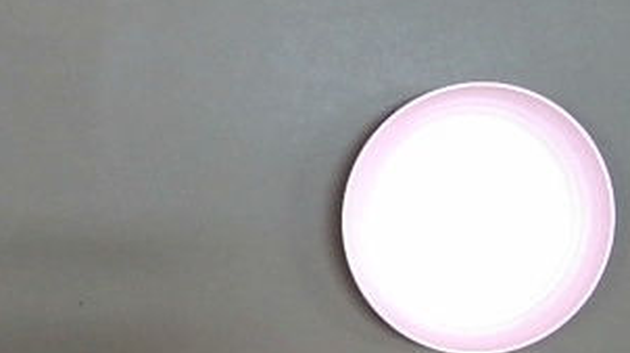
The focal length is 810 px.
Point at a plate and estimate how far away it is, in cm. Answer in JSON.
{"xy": [476, 212], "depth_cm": 59.3}
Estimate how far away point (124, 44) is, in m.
0.59
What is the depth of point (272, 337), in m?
0.61
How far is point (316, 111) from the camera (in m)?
0.60
